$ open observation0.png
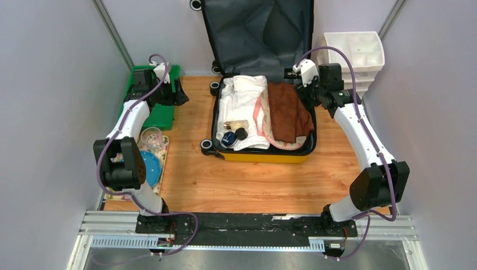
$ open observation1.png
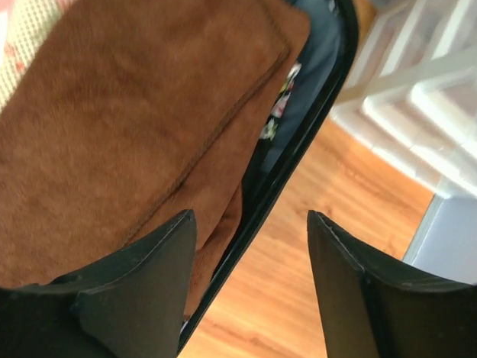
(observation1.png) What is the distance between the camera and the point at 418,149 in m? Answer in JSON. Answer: {"estimate_m": 0.352}
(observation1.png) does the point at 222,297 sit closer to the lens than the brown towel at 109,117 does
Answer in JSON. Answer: {"estimate": false}
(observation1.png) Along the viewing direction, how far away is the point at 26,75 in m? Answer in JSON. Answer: {"estimate_m": 0.272}
